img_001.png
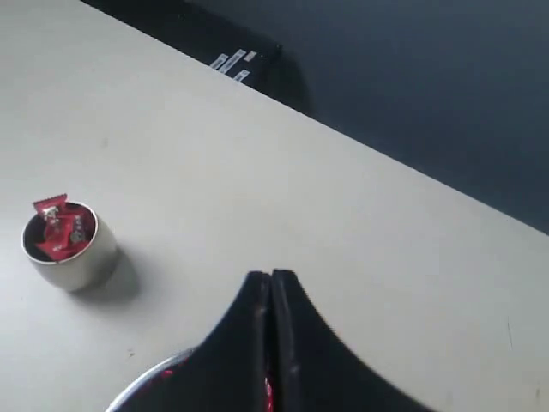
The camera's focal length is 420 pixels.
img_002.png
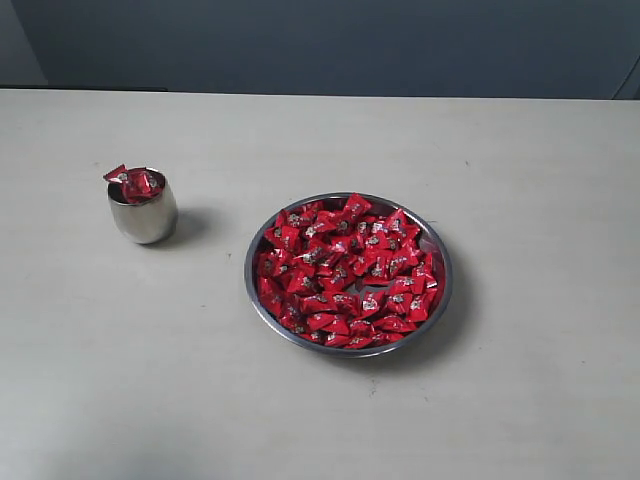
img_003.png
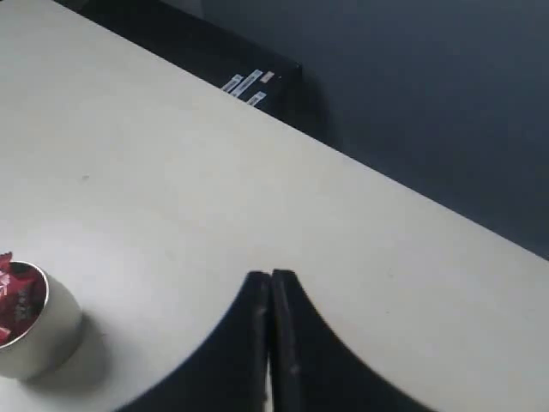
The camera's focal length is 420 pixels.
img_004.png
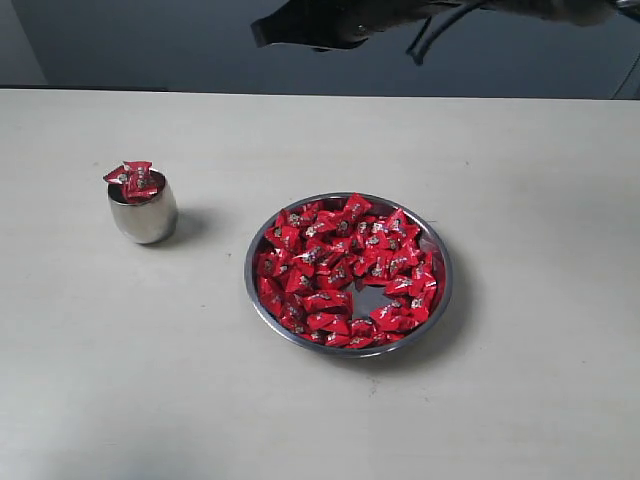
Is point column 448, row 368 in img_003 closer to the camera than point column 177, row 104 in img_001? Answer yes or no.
Yes
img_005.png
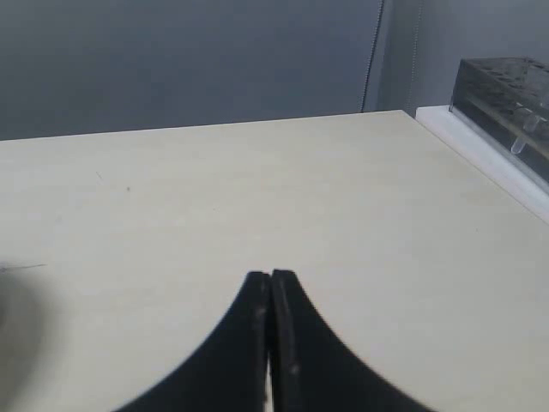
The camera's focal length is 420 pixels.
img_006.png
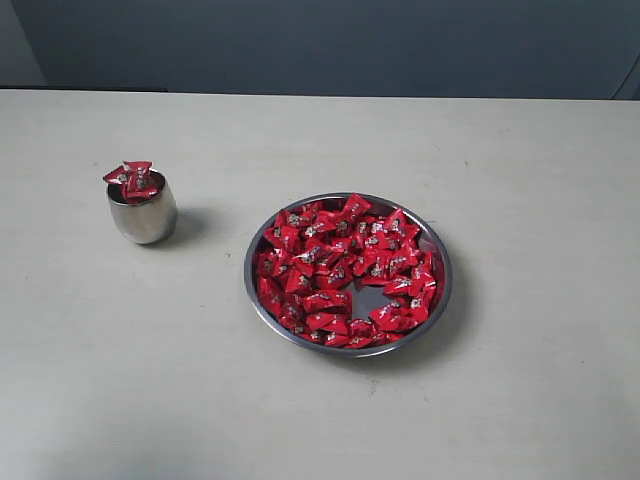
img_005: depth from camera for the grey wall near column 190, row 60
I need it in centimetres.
87.7 cm
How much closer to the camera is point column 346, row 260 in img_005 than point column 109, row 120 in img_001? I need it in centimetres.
15.0 cm
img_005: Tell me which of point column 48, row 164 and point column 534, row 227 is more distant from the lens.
Point column 48, row 164
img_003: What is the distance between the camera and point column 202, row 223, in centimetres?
41.4 cm
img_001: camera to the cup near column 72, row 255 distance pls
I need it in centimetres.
38.0 cm
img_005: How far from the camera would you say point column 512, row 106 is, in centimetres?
54.7 cm
